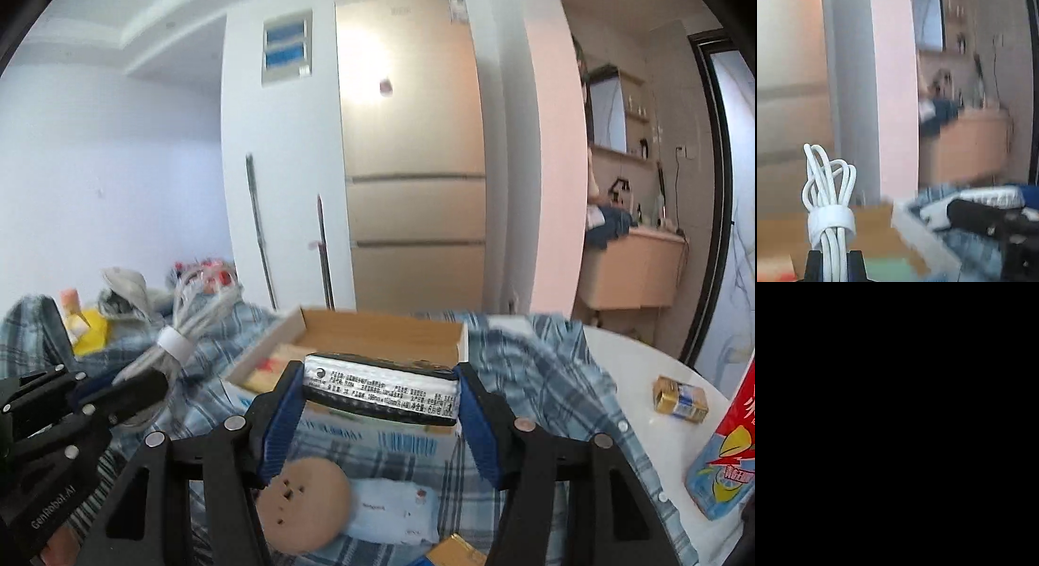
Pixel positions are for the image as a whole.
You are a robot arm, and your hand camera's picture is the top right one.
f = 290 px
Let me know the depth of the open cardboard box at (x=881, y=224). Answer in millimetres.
443

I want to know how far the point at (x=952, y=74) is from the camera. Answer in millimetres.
2161

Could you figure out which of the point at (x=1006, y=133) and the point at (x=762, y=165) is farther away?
point at (x=1006, y=133)

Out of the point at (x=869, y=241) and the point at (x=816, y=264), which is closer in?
point at (x=816, y=264)

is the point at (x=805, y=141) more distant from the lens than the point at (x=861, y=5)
No.

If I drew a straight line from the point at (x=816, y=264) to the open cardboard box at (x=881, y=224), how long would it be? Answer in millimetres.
354

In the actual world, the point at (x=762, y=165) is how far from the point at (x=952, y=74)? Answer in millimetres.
1595

